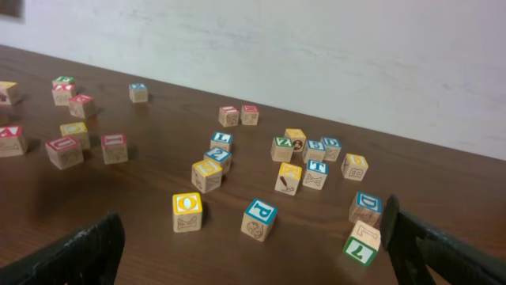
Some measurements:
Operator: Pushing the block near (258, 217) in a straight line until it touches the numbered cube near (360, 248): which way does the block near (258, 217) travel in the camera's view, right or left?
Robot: right
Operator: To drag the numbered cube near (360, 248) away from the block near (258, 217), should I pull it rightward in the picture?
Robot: yes
